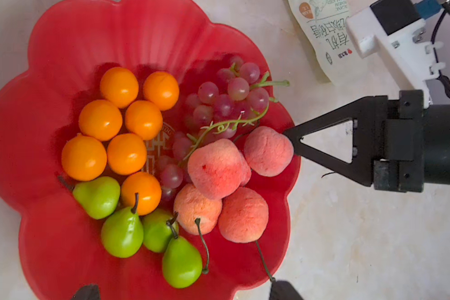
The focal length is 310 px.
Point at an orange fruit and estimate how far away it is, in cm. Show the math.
Location: (84, 157)
Endpoints: (61, 152), (105, 164)
Apparent size = sqrt((105 - 61)**2 + (164 - 152)**2) = 46 px
Real size ~ 3.2 cm
Distance = focal length * real size / apparent size = 310 * 3.2 / 46 = 21.6 cm
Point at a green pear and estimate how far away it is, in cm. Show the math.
Location: (121, 229)
Endpoints: (101, 229), (141, 224)
Apparent size = sqrt((141 - 101)**2 + (229 - 224)**2) = 40 px
Real size ~ 2.9 cm
Distance = focal length * real size / apparent size = 310 * 2.9 / 40 = 22.5 cm
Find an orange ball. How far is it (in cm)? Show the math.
Location: (127, 151)
Endpoints: (107, 154), (146, 154)
Apparent size = 146 - 107 = 39 px
Real size ~ 3.0 cm
Distance = focal length * real size / apparent size = 310 * 3.0 / 39 = 23.8 cm
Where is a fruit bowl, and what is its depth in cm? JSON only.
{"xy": [148, 33], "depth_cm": 27.0}
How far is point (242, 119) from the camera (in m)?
0.256
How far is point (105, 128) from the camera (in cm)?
23.6
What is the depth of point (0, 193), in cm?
17.4
